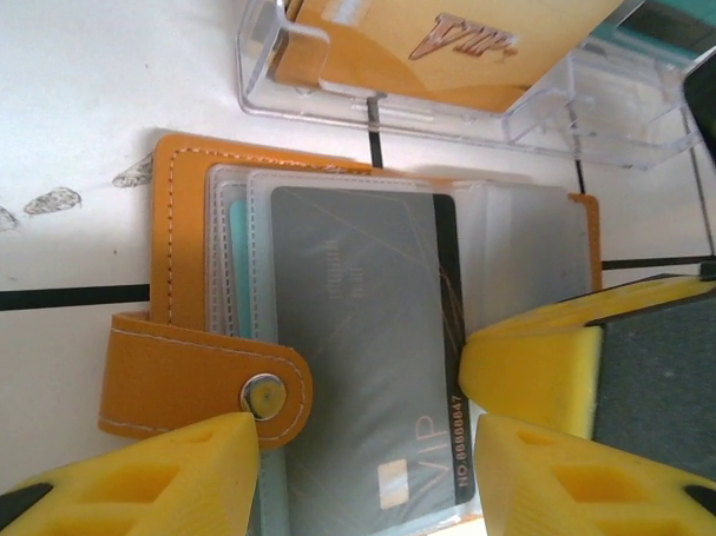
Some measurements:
In three-dimensional space, how far apart are the orange card at 445,27 and the point at 661,118 (cm)? No need to be exact. Answer in a sentence.
=> My estimate is 17 centimetres.
In this image, which is closer: the orange card at 445,27 or the point at 667,111? Answer in a sentence.
=> The orange card at 445,27 sits closer.
If I'm looking through this camera, how far away is the point at 661,118 (cm)? No need to be exact. Tell me briefly.
=> 23 centimetres, roughly.
